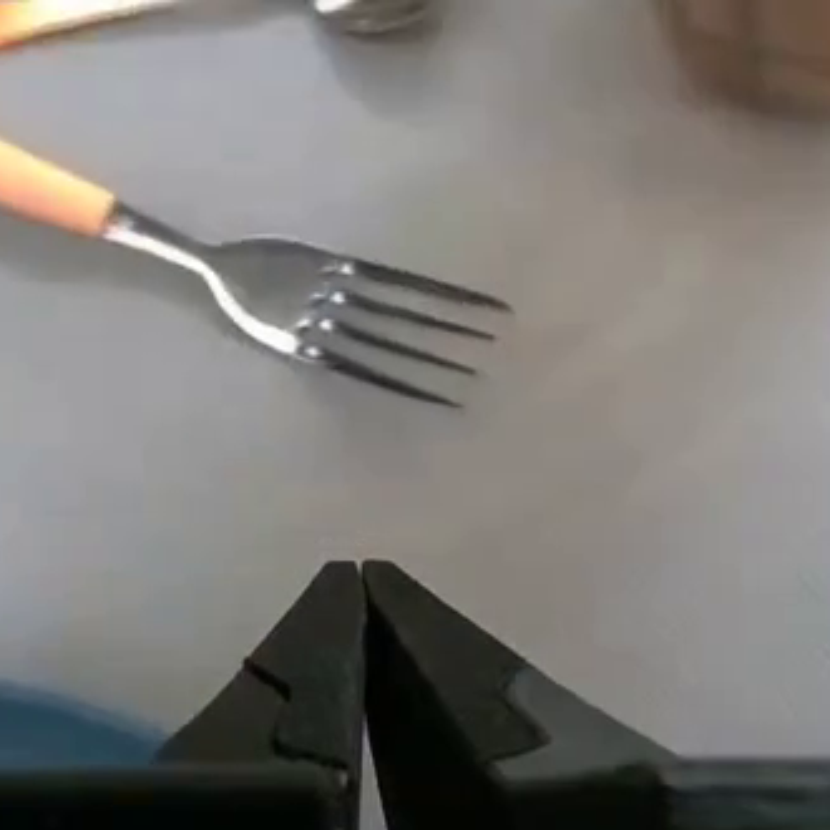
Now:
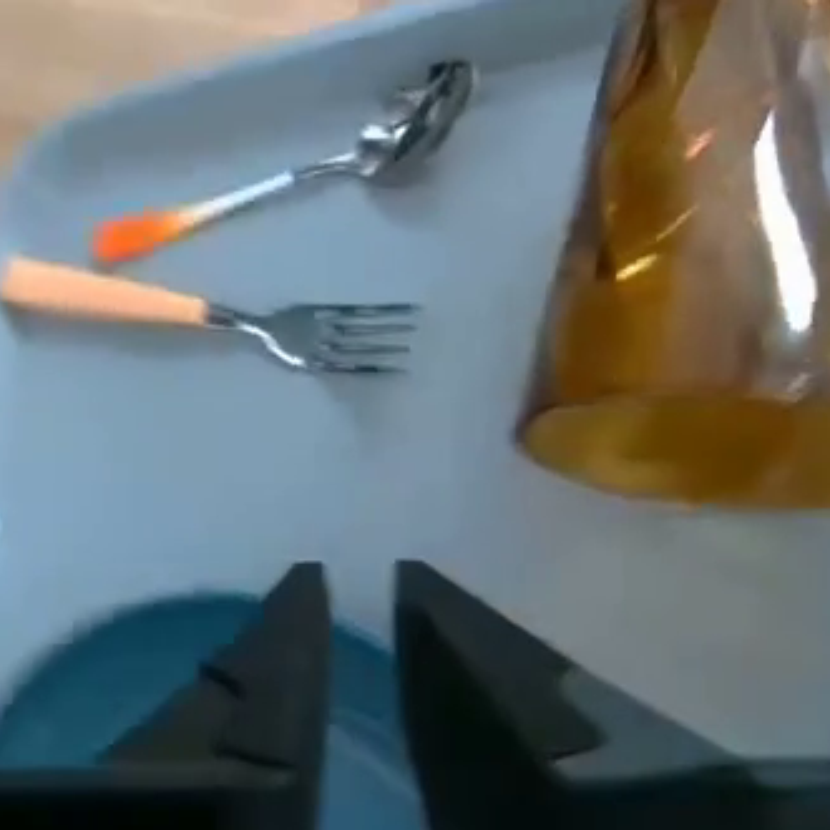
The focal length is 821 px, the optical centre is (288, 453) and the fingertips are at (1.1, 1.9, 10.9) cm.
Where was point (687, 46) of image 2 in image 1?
out of view
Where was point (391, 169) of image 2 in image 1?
[365, 11]
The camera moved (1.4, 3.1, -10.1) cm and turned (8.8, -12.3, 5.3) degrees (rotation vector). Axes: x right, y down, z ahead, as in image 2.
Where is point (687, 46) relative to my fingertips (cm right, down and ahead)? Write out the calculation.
In image 1: out of view, so can't triangulate
Depth by eye ≈ 12.7 cm
Right of the camera ≈ 6.3 cm
Down from the camera ≈ -6.4 cm
Offset = (right, down, depth) − fingertips = (6.3, -6.4, 12.7) − (1.1, 1.9, 10.9) = (5.2, -8.3, 1.8) cm
Would the fingertips close on that exact spot? no
